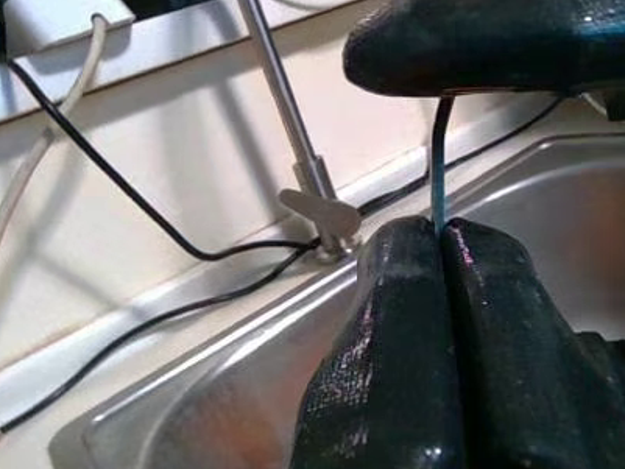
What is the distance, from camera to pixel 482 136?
0.703 metres

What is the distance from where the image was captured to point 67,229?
1.697 feet

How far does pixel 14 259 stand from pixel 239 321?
0.563ft

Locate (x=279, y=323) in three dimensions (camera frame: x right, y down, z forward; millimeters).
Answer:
(-24, 69, 500)

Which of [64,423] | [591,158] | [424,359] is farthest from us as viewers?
[591,158]

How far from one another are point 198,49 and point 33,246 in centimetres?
19.8

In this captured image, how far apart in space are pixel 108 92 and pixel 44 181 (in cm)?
8.4

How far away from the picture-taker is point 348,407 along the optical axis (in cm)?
6.1

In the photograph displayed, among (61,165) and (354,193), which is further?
(354,193)

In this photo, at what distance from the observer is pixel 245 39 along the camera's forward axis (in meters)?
0.560

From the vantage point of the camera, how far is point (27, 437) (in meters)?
0.473

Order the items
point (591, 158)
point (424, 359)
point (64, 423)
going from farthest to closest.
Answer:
point (591, 158) > point (64, 423) > point (424, 359)

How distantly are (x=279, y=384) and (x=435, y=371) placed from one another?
44.3 centimetres

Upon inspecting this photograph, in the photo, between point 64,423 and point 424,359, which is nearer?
point 424,359

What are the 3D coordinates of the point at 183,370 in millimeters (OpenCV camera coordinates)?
(-92, 98, 477)

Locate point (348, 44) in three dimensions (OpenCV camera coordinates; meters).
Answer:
(0.005, -0.026, 0.084)

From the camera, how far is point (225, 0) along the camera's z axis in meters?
0.525

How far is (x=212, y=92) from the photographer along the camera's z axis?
0.561 meters

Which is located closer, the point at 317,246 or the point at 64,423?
the point at 64,423

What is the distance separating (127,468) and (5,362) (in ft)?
0.578

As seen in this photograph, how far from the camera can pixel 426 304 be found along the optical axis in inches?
2.87

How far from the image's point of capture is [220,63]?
1.835 ft

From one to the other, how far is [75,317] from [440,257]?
19.26 inches
